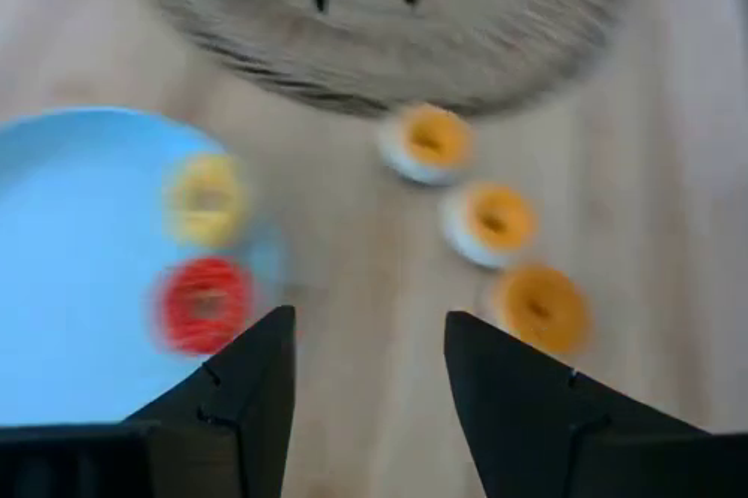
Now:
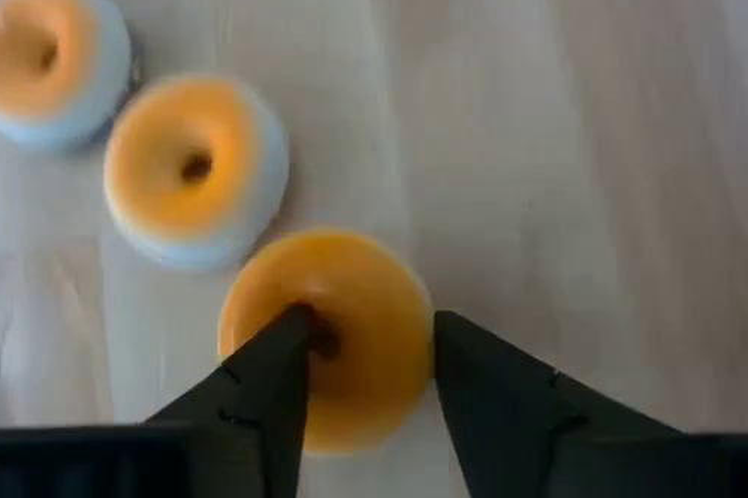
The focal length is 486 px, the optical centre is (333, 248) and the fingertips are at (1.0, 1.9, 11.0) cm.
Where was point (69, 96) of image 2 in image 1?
[444, 167]
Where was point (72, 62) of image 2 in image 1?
[450, 154]
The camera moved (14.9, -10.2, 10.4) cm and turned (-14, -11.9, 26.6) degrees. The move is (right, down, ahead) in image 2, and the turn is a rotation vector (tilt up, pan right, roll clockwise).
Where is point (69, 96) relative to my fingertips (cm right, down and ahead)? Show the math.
Match in image 1: (444, 167)
Lens distortion: small
Without the rotation = (444, 167) rotated by (14, 11.9, -26.6) degrees = (482, -44)
Parallax in x = 482 − 69 = 413 px
Pixels from centre = 482 − 333 = 149 px
Depth = (focal length × move right − pixels from centre × move ahead) / parallax = (486 × 14.9 − 149 × 10.4) / 413 = (7241.4 − 1549.6) / 413 = 5691.8 / 413 = 13.8 cm
Right of the camera = (x − centre x) × depth / focal length = (69 − 333) × 13.8 / 486 = -7.5 cm
Down from the camera = (y − centre y) × depth / focal length = (96 − 248) × 13.8 / 486 = -4.3 cm
From the fingertips = (right, down, depth) − fingertips = (-7.5, -4.3, 13.8) − (1.0, 1.9, 11.0) = (-8.5, -6.2, 2.8) cm
Is that point where the fingertips would close? no
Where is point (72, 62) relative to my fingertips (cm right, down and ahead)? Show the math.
Match in image 1: (450, 154)
Lens distortion: small
Without the rotation = (450, 154) rotated by (14, 11.9, -26.6) degrees = (482, -63)
Parallax in x = 482 − 72 = 410 px
Pixels from centre = 482 − 333 = 149 px
Depth = (focal length × move right − pixels from centre × move ahead) / parallax = (486 × 14.9 − 149 × 10.4) / 410 = (7241.4 − 1549.6) / 410 = 5691.8 / 410 = 13.9 cm
Right of the camera = (x − centre x) × depth / focal length = (72 − 333) × 13.9 / 486 = -7.5 cm
Down from the camera = (y − centre y) × depth / focal length = (62 − 248) × 13.9 / 486 = -5.3 cm
From the fingertips = (right, down, depth) − fingertips = (-7.5, -5.3, 13.9) − (1.0, 1.9, 11.0) = (-8.5, -7.2, 2.9) cm
Is that point where the fingertips would close? no
